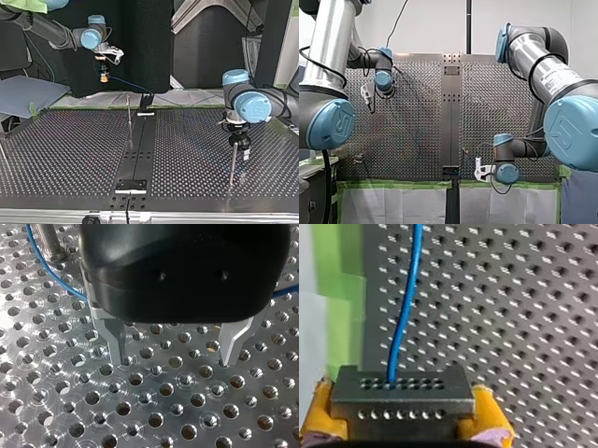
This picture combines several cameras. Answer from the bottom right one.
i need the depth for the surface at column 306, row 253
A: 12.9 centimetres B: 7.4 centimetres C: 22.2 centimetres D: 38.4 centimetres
D
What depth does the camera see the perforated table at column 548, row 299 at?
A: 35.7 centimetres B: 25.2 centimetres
A
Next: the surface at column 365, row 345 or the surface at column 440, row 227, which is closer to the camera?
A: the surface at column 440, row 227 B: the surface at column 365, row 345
A
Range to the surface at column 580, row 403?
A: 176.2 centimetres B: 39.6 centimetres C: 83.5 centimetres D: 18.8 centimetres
B
